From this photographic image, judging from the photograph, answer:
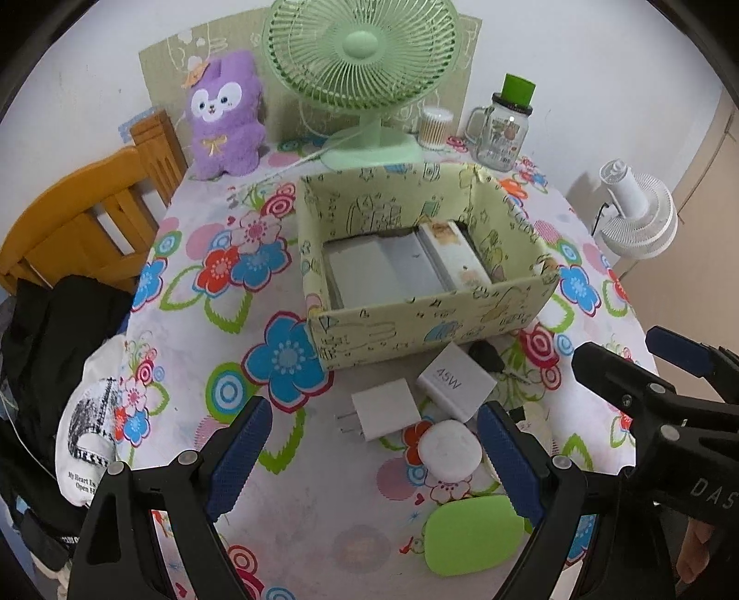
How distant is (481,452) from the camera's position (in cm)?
20.3

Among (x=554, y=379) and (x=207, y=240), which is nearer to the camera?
(x=554, y=379)

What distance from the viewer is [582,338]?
0.275m

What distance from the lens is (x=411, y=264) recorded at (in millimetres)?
298

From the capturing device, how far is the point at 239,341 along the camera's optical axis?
255mm

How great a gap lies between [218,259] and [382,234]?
0.200 m

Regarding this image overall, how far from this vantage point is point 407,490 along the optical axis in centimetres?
20.2

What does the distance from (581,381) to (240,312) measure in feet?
0.943

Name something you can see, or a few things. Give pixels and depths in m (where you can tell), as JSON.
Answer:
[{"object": "green fan", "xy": [364, 60]}, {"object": "white plug adapter", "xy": [385, 408], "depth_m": 0.212}, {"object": "green oval case", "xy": [470, 533], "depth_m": 0.178}, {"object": "yellow-green box", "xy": [415, 323], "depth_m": 0.189}, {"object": "round white case", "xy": [450, 450], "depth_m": 0.201}, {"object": "flowered tablecloth", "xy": [208, 333], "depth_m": 0.257}]

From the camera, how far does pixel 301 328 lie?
265 mm

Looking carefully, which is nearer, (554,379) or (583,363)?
(583,363)

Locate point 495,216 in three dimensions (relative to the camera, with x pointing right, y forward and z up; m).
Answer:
(0.124, 0.252, 0.106)

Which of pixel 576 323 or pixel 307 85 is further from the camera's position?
pixel 576 323

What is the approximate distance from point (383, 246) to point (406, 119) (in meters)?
0.350

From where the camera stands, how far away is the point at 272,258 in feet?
0.995

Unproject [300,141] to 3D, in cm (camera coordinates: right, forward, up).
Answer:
(-13.4, 44.0, 33.7)

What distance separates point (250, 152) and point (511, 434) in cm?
48.4

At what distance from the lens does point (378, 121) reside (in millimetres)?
355
